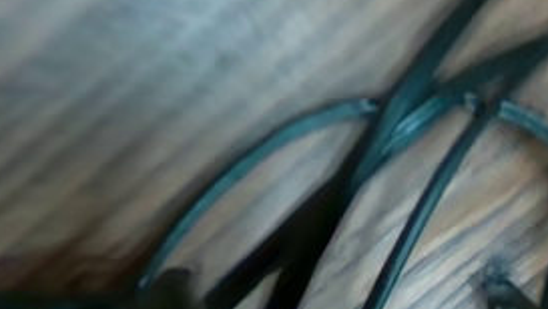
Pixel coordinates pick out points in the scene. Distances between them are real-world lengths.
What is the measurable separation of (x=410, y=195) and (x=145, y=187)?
6.8 centimetres

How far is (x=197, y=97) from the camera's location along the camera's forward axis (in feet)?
0.54

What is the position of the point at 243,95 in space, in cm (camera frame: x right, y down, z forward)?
(-0.7, -1.5, 16.6)

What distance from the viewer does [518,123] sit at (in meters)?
0.18

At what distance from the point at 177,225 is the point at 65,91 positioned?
0.04 metres

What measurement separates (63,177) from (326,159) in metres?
0.06

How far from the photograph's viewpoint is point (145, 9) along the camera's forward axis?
162 millimetres

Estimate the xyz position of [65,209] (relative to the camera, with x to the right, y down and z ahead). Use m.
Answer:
(-0.048, 0.012, 0.161)

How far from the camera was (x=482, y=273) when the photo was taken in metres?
0.18

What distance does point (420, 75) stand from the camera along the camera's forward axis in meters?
0.17

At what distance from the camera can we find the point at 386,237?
6.82 inches

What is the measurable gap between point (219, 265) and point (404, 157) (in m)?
0.06

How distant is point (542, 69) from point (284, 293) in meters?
0.10

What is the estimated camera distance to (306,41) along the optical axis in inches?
6.63

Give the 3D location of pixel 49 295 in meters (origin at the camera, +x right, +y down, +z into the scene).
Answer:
(-0.051, 0.032, 0.161)

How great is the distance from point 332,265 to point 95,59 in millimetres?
78

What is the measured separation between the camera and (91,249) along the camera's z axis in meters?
0.16

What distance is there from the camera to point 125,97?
16.2 centimetres
